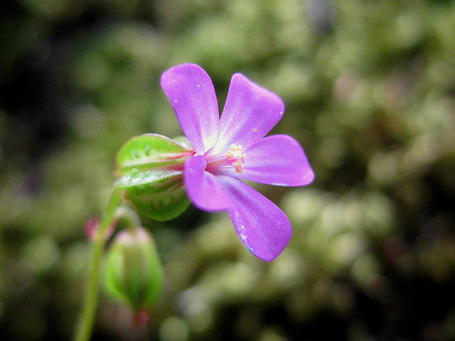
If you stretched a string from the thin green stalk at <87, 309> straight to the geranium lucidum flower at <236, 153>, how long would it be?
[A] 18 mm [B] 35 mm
[A] 18 mm
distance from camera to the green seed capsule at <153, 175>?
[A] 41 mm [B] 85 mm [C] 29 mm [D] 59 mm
[A] 41 mm
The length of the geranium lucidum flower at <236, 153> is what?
12 mm
